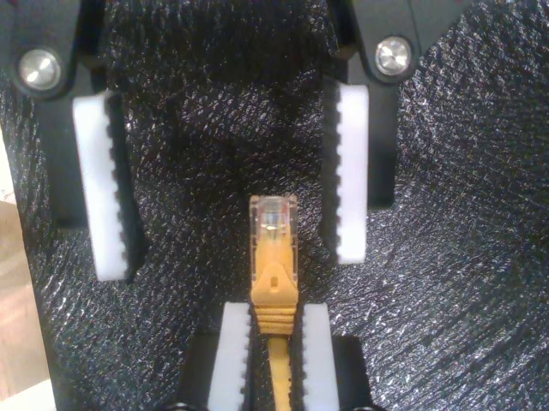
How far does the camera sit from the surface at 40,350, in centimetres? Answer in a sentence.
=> The range from the camera to the surface at 40,350 is 40.2 centimetres.
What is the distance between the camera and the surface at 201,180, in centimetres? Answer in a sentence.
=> Along the camera's viewing axis, the surface at 201,180 is 38.8 centimetres out.
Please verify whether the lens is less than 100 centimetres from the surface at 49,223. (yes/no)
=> yes
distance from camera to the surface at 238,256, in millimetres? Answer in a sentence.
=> The estimated depth of the surface at 238,256 from the camera is 382 millimetres.
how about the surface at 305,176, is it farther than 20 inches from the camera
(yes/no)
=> no
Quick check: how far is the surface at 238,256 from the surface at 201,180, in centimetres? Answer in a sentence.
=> The actual distance between the surface at 238,256 and the surface at 201,180 is close to 6.3 centimetres.
